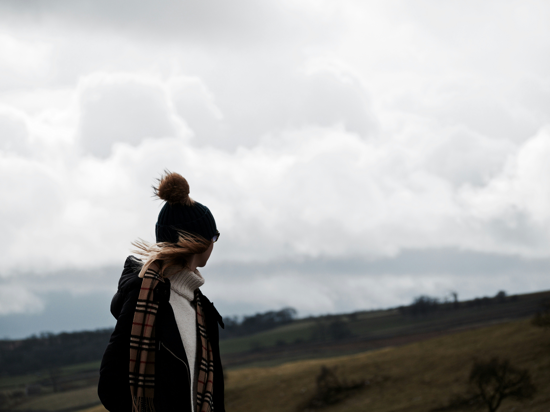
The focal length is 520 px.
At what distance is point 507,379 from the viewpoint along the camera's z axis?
3588 centimetres

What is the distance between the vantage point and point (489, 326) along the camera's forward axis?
250 feet

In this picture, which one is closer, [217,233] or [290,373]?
[217,233]

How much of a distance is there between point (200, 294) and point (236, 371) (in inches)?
2922

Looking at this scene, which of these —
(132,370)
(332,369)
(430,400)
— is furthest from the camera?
(332,369)

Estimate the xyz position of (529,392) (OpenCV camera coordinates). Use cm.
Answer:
(1680, 1233, 3416)

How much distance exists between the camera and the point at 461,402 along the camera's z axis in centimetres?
4531

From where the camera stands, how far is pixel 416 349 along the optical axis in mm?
65250

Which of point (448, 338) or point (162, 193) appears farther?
point (448, 338)

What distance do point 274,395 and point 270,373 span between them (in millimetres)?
12643

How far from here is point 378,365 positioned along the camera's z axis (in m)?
61.8

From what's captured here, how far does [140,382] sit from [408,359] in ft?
206

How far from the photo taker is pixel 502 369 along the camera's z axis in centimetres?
3672

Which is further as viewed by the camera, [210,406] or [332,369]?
[332,369]

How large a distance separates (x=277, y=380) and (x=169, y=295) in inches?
2461

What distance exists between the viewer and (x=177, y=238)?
377cm

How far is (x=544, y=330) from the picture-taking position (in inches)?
2071

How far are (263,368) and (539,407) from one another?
147ft

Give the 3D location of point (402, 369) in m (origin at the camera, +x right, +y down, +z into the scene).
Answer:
(14.42, 18.51, 58.59)

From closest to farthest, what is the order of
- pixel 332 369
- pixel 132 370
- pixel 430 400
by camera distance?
1. pixel 132 370
2. pixel 430 400
3. pixel 332 369

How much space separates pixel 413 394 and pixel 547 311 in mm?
15838

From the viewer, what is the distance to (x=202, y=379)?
3.70 m

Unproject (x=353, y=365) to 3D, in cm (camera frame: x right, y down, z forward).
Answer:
(962, 1969, 6391)
